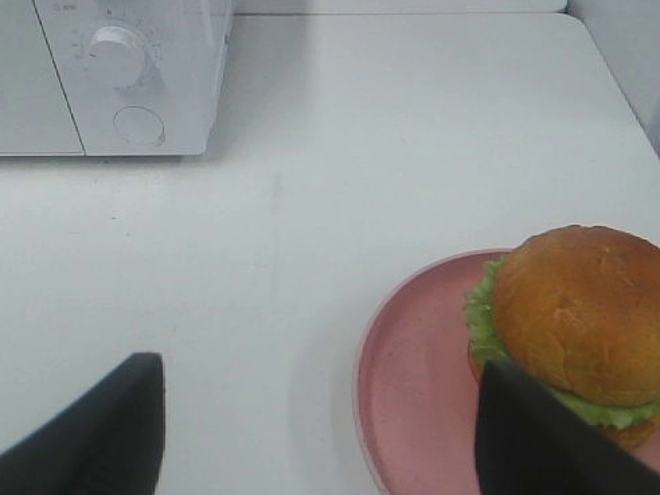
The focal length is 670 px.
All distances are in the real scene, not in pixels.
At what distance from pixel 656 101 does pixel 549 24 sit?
14.1cm

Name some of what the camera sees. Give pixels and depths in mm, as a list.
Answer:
- burger (597, 320): 301 mm

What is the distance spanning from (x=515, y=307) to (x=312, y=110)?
0.281 metres

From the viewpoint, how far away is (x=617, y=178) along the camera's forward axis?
480 mm

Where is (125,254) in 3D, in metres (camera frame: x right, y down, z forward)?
(-0.133, 0.005, 0.440)

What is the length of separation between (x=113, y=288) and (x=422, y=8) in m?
0.407

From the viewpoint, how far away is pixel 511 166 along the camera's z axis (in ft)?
1.608

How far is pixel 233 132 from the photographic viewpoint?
1.721 feet

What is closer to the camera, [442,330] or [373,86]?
[442,330]

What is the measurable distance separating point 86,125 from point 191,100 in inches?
3.15

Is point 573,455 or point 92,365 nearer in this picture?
point 573,455

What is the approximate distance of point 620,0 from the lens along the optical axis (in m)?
0.571

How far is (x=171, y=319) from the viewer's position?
40.3 centimetres

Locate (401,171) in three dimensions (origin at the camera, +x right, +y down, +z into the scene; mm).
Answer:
(52, -56, 490)

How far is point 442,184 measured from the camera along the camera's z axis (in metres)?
0.479

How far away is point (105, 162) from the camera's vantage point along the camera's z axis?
501 millimetres

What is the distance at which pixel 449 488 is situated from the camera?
0.335 metres

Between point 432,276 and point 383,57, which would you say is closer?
point 432,276
